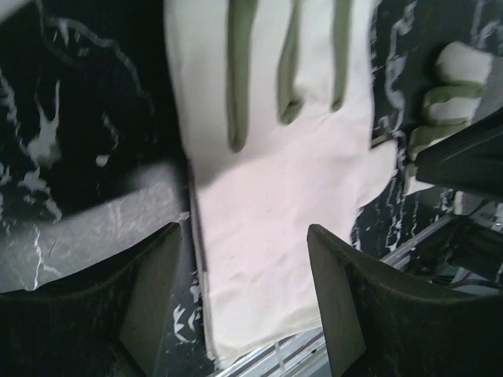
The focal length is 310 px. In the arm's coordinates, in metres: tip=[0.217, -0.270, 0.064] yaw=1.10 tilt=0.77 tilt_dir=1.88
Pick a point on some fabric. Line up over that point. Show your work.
Fabric: pixel (299, 174)
Going straight down, the gripper lands at: (210, 206)
Error right in the picture ≈ 0.065 m
Error up in the picture ≈ 0.009 m
Picture right, in the arm's axes = (cos(yaw), sin(yaw)) = (cos(1.10), sin(1.10)) = (0.454, 0.891)
Picture up, in the arm's axes = (-sin(yaw), cos(yaw)) = (-0.891, 0.454)
Move = error right * picture right + error up * picture up = 0.065 * (0.454, 0.891) + 0.009 * (-0.891, 0.454) = (0.021, 0.062) m
Goal = tip + move = (0.217, -0.270) + (0.021, 0.062) = (0.238, -0.208) m
Distance to move = sqrt(0.021^2 + 0.062^2) = 0.065 m
Lined up before the move (within 0.02 m)? 0.065 >= 0.02, so no
